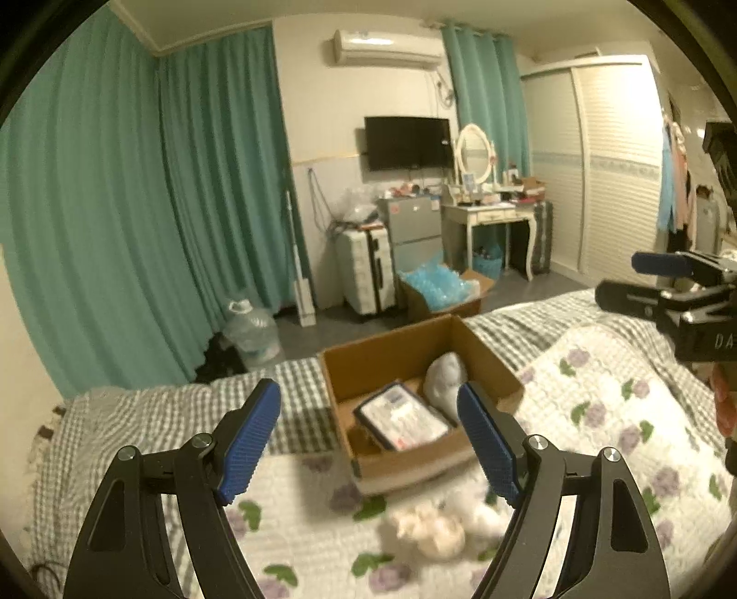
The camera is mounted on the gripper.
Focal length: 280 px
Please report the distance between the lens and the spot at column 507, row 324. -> About 22.4 inches
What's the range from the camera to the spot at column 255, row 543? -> About 9.6 inches
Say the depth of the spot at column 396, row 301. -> About 77.4 inches
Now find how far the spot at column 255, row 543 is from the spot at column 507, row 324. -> About 24.0 inches
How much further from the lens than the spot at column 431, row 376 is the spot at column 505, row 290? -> About 65.1 inches
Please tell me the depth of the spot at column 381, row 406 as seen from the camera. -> About 14.0 inches
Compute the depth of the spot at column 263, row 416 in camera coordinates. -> About 3.7 inches
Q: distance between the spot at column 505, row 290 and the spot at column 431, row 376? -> About 76.8 inches
